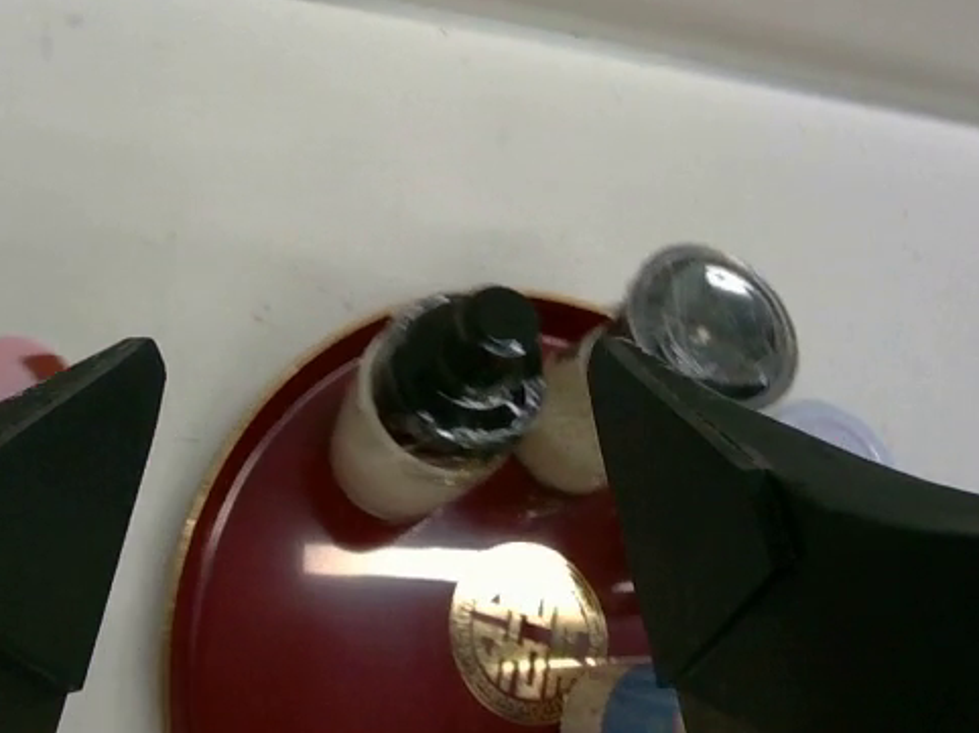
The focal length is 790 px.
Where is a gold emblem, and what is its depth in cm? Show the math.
Pixel: (527, 624)
Opposite edges: (474, 695), (571, 567)
Span in pixels = √((571 − 474)² + (695 − 567)²) = 161 px
Actual span ≈ 6.8 cm
Depth = focal length × actual span ÷ span in pixels = 790 × 6.8 ÷ 161 = 33.4 cm
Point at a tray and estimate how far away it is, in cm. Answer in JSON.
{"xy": [328, 624], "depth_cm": 31.9}
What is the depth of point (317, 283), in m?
0.39
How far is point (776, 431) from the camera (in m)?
0.10
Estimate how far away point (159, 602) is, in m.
0.31
